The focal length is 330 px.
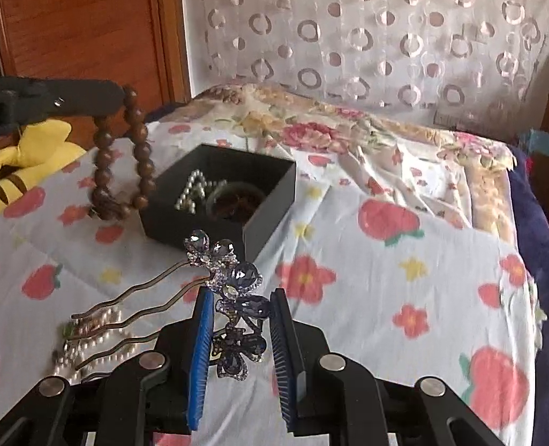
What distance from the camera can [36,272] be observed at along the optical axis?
292 mm

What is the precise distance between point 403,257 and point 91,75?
1.098 metres

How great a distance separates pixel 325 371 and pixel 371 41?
2.067 m

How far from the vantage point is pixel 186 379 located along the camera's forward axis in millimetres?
74

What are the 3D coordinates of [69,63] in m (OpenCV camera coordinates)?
(-0.642, -0.514, 0.812)

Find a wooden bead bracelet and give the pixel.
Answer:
(123, 161)

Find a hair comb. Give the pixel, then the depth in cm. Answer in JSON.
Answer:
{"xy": [227, 285], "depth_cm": 12.8}

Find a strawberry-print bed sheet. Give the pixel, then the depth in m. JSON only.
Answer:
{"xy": [404, 301], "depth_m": 0.285}

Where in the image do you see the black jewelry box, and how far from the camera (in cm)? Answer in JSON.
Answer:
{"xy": [222, 199], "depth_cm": 37.9}

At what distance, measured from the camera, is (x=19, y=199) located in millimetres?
398

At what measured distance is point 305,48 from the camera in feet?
6.168

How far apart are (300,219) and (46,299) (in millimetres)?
289

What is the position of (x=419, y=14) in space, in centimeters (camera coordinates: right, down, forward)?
(87.0, -118.5, 149.6)

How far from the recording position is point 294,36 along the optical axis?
1.857m

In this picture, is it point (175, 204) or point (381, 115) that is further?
point (381, 115)

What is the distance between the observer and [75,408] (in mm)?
60

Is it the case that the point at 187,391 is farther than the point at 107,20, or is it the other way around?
the point at 107,20

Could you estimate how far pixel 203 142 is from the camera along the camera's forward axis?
1.050 m

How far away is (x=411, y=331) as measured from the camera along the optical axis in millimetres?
259

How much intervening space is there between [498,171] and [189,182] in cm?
108.5

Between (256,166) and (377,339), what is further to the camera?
(256,166)
